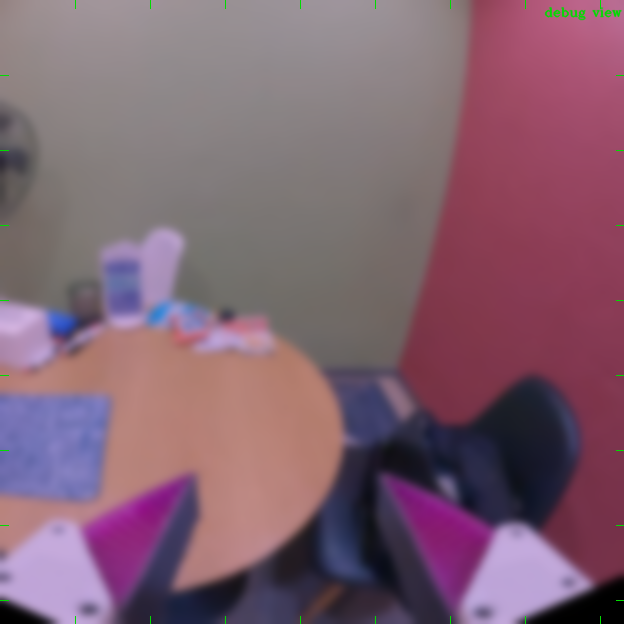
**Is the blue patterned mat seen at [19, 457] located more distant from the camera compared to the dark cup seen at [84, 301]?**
no

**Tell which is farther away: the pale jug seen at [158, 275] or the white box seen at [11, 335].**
pale jug

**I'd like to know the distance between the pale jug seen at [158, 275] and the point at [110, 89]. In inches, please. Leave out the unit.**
33.6

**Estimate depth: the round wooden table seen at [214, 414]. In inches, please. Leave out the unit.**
25.7

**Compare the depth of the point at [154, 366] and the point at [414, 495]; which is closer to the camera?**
point at [414, 495]

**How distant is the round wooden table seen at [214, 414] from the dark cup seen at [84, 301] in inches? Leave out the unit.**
18.2

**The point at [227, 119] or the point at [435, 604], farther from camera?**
point at [227, 119]

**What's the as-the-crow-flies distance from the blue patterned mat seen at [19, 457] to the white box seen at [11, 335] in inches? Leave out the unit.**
11.2

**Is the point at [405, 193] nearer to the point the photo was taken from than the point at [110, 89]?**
no

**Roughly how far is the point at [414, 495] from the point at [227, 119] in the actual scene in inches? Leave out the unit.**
62.3

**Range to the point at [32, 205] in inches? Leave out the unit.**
50.9

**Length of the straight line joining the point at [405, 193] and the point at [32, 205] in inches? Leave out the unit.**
68.0

